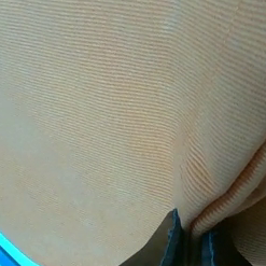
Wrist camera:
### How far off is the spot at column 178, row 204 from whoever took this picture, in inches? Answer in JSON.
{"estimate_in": 5.3}

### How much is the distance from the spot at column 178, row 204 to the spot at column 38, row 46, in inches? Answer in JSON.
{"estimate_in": 3.5}

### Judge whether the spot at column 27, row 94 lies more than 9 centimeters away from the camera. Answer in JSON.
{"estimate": true}

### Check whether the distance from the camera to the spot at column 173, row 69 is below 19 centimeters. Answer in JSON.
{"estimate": true}

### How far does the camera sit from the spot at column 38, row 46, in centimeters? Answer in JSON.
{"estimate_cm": 18.2}

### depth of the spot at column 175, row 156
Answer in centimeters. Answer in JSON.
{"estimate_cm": 14.9}

